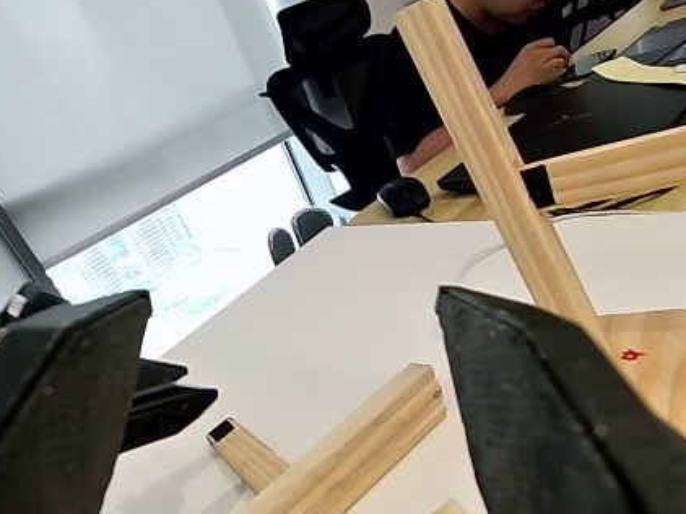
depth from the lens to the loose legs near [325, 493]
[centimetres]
28.0 cm
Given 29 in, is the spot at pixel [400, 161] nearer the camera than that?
no
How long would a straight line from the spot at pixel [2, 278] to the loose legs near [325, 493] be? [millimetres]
1229 mm
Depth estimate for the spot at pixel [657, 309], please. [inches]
13.3 in
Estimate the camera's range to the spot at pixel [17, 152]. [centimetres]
119.5 cm
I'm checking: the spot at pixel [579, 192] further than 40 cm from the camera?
no
